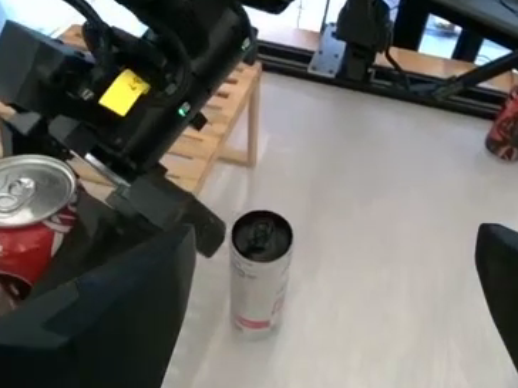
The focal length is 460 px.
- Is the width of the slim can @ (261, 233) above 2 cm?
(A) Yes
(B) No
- A
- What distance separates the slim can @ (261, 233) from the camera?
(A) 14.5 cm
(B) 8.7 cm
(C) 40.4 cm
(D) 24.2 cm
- C
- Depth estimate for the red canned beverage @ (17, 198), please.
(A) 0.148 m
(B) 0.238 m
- B
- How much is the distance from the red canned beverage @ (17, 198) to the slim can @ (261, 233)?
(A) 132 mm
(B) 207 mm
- B
